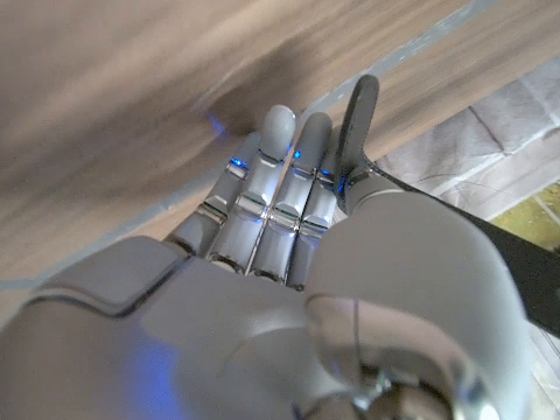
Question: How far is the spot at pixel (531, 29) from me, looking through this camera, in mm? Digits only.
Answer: 248

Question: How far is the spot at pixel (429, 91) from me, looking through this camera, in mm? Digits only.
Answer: 259

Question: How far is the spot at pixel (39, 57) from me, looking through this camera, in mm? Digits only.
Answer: 73

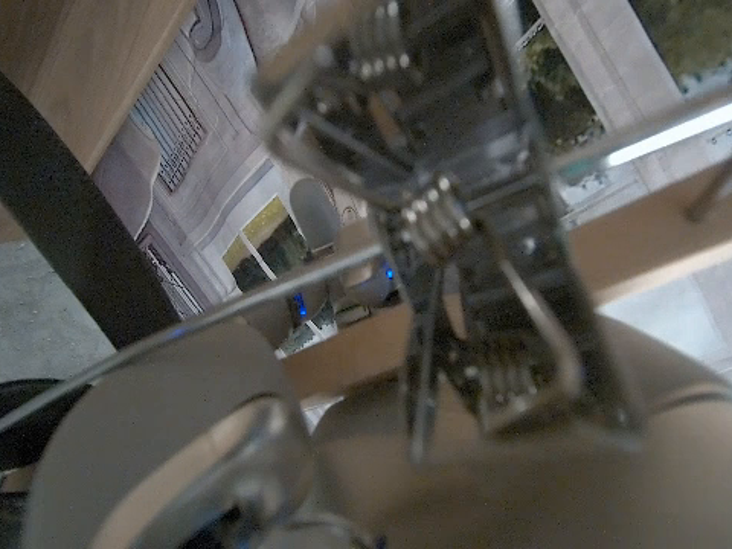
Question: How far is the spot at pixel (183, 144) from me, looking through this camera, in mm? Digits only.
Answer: 520

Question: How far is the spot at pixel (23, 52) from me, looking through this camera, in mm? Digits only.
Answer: 363

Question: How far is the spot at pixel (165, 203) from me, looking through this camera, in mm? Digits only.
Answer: 579

